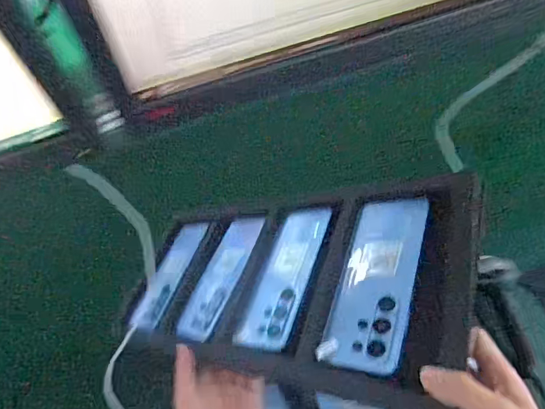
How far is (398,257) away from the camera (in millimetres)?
413

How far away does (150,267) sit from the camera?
484mm

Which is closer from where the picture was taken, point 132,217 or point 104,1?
point 104,1

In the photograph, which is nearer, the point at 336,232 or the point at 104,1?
the point at 104,1

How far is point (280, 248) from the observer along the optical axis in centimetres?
52.7

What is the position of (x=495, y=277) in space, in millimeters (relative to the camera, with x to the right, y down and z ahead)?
(302, 100, 606)

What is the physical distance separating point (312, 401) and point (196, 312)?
7.09 inches

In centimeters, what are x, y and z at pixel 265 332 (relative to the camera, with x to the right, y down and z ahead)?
(-0.7, 13.1, 46.0)

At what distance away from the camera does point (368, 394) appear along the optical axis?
1.805ft

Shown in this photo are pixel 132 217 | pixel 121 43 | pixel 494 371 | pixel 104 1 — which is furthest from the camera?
pixel 132 217

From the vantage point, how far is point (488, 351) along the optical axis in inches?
14.22

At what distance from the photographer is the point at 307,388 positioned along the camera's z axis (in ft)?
1.82

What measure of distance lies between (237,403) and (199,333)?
89 mm

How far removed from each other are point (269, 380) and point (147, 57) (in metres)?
0.43

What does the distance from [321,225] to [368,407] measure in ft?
0.77

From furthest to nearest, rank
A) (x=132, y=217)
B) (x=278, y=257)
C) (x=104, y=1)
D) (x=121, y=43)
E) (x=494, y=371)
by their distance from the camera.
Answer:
(x=278, y=257) → (x=132, y=217) → (x=494, y=371) → (x=121, y=43) → (x=104, y=1)

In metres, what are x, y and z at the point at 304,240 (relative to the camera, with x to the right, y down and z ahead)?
(0.036, 0.040, 0.507)

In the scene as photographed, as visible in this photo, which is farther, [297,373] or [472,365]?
[297,373]

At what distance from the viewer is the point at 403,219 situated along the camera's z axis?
0.44 meters

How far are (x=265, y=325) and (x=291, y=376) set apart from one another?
0.438 ft

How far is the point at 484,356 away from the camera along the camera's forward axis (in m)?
0.36

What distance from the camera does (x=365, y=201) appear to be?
0.48 meters

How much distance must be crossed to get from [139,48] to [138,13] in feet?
0.07
